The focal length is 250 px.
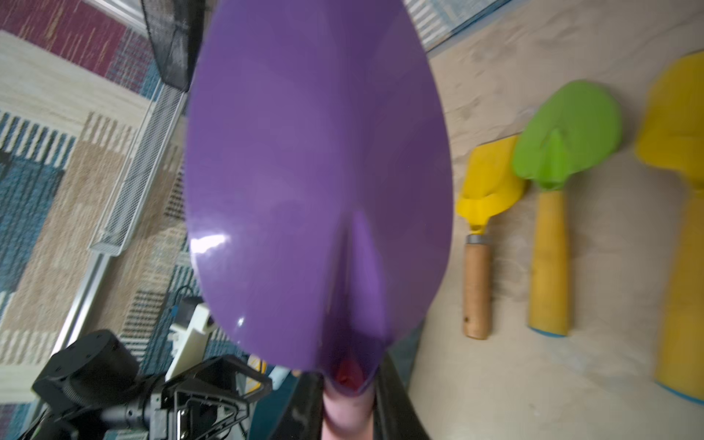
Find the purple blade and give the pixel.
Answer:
[316, 190]

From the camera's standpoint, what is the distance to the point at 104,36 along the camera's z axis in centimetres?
57.4

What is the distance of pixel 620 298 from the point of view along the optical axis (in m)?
0.170

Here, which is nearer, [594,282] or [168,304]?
[594,282]

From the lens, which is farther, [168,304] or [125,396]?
[168,304]

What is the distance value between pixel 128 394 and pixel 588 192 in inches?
20.24

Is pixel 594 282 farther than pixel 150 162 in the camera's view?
No

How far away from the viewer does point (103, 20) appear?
1.879ft

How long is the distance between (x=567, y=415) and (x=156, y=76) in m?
0.917

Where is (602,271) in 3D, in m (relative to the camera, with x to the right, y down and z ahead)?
(0.186, 0.037, 0.180)

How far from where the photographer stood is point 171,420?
10.43 inches

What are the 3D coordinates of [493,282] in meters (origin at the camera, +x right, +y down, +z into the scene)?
(0.141, 0.058, 0.238)

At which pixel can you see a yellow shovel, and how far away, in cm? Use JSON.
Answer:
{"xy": [490, 179], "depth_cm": 24.5}

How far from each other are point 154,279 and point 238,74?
0.782 m

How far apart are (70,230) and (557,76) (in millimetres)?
901

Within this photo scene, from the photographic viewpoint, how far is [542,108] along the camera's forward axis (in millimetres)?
235

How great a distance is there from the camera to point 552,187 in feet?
0.652

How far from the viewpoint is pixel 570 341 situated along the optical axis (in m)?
0.184

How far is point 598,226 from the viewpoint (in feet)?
0.618
